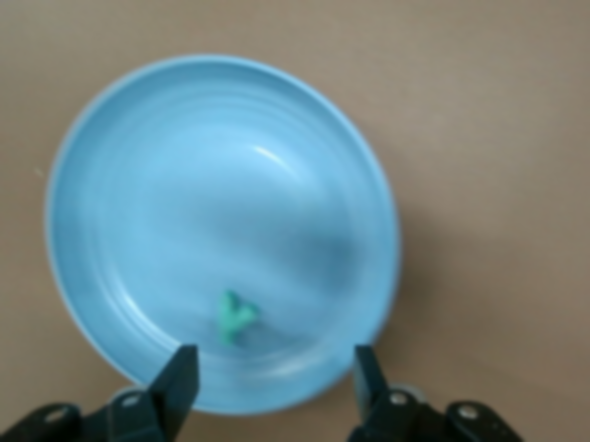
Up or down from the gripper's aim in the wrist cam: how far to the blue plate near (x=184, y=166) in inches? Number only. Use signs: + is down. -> -3.6
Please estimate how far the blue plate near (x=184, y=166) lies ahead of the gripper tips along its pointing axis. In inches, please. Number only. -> 2.0
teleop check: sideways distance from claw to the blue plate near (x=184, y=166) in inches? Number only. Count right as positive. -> -2.2
